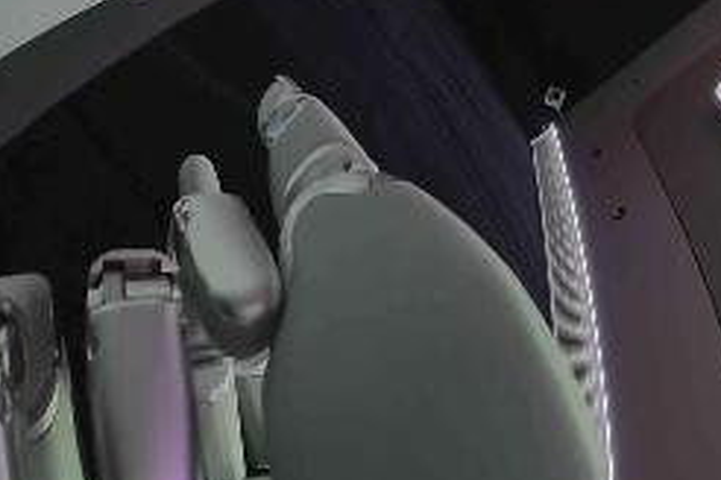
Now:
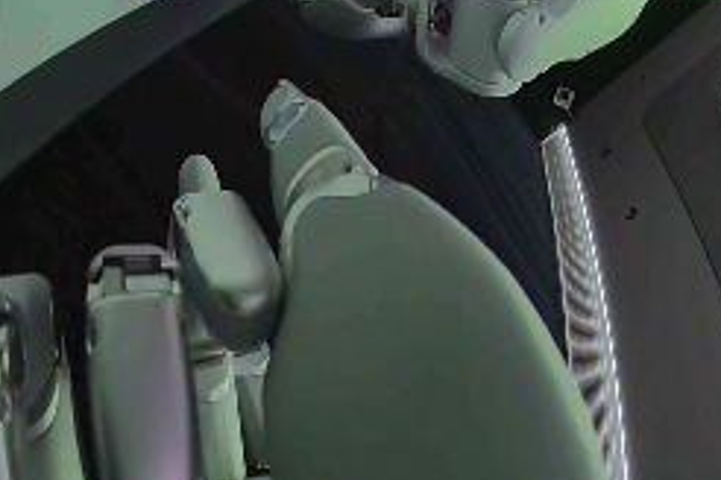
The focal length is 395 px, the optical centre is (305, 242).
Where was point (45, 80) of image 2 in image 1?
[29, 60]
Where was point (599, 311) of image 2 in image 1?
[587, 316]
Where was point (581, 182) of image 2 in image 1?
[570, 182]
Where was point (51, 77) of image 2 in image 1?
[35, 57]
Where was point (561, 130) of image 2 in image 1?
[552, 130]
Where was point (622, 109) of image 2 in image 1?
[613, 112]
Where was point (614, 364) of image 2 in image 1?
[601, 373]
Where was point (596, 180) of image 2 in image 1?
[586, 181]
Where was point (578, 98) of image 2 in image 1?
[569, 98]
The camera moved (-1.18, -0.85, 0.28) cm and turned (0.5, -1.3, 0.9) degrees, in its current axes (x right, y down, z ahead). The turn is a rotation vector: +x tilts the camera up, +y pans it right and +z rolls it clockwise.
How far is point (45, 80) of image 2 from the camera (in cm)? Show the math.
Match in image 1: (29, 60)
Lens distortion: too large to triangulate
Depth: about 24.4 cm
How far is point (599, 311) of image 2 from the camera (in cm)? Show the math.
Match in image 1: (587, 316)
Lens distortion: too large to triangulate
Depth: about 145.0 cm
